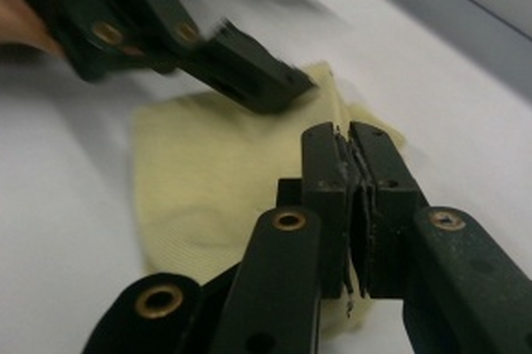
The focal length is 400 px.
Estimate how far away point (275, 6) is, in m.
0.204
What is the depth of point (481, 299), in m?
0.052
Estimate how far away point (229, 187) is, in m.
0.141
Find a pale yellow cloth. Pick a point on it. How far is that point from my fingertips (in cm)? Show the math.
Where the fingertips would meet: at (338, 155), depth ≈ 11.2 cm
Pale yellow cloth: at (216, 152), depth ≈ 15.5 cm
Ahead = object depth - fingertip depth = 15.5 - 11.2 = 4.3 cm
Right of the fingertips ≈ -4.4 cm
Down from the fingertips ≈ 0.1 cm
Total distance = √(ahead² + right² + down²) = √(4.3² + (-4.4)² + 0.1²) = 6.2 cm
